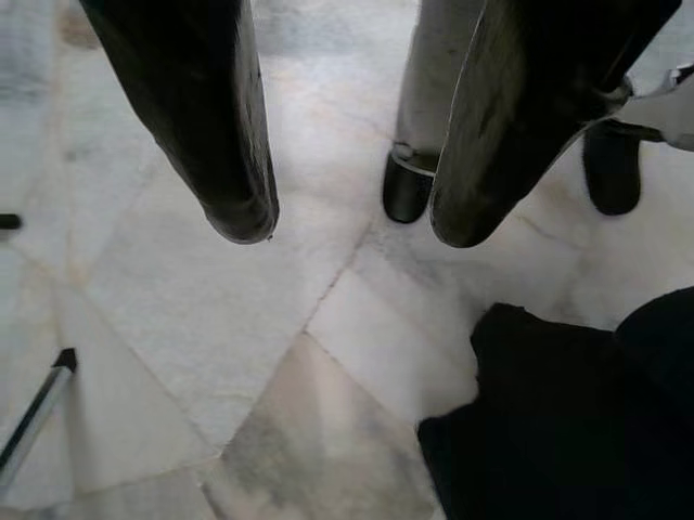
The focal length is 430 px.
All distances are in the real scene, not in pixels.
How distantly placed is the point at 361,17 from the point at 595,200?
40.6cm

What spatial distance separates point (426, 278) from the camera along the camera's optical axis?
0.60m

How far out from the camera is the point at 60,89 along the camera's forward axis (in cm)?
62.8

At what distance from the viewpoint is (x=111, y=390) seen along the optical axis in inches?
24.90

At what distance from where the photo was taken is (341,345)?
2.002 ft

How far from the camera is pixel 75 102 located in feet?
2.06

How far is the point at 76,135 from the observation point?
0.63 m

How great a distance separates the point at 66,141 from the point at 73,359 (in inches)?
12.44

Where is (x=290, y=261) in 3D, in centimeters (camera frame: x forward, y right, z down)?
(61.3, -8.0, -0.8)

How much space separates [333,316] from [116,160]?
38.4cm

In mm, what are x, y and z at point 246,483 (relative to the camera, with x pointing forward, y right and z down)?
(623, -144, 310)

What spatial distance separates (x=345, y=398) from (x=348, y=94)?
422 mm

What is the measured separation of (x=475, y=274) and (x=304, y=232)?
0.24m

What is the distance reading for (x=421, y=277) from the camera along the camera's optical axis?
0.60 m

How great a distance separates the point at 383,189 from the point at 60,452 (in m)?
0.61

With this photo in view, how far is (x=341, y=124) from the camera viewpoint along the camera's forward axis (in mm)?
605

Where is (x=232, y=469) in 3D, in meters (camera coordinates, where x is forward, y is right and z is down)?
(0.624, -0.165, 0.290)

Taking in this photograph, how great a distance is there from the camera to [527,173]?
2.84 inches
